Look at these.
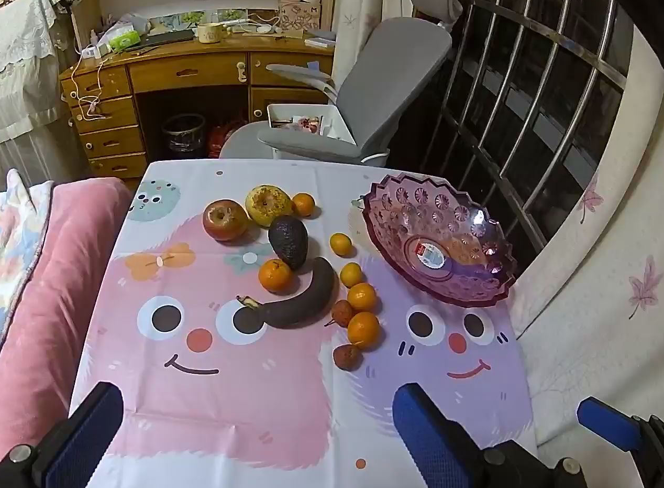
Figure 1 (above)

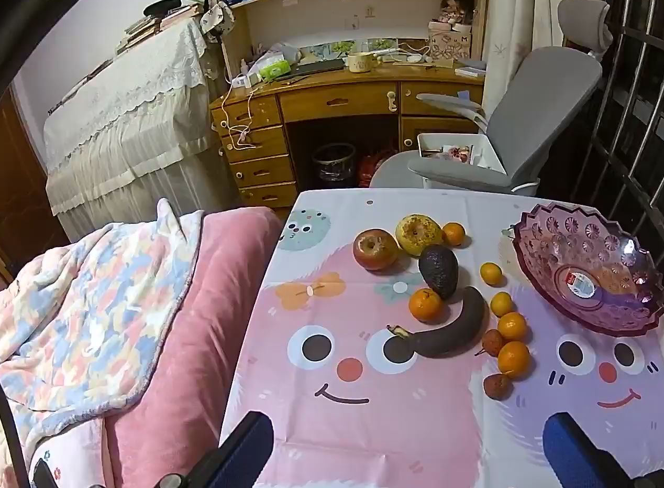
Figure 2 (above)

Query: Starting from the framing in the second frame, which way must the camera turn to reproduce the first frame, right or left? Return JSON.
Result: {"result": "right"}
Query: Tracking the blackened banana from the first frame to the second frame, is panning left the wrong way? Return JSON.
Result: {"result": "yes"}
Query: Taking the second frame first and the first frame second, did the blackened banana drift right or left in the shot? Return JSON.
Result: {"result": "left"}
